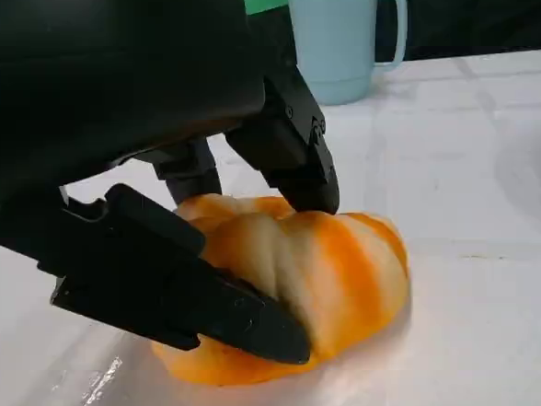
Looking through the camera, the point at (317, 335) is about 4.7 in away.
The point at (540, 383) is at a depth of 4.4 in.
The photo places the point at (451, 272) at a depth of 6.1 in.
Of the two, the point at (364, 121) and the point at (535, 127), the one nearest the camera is the point at (535, 127).
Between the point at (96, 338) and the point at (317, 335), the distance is 4.0 in.
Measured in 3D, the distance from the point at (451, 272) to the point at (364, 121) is 7.5 in.
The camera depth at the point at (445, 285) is 5.9 in.
